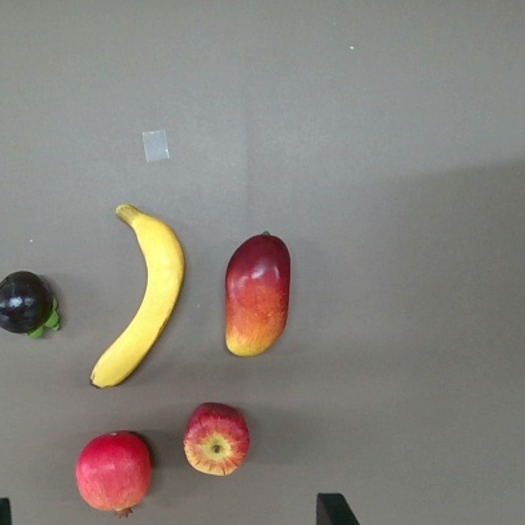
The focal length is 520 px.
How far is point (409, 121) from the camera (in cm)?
51.1
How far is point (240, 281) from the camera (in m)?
0.487
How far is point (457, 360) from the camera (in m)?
0.542
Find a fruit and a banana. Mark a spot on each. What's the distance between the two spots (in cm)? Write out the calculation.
Fruit: at (113, 465), depth ≈ 50.7 cm
Banana: at (159, 243), depth ≈ 51.2 cm
Difference across the image ≈ 22.4 cm
Depth difference = 51.2 − 50.7 = 0.5 cm
Straight-line distance = √(difference across the image² + depth difference²) = √(22.4² + 0.5²) = 22.4 cm
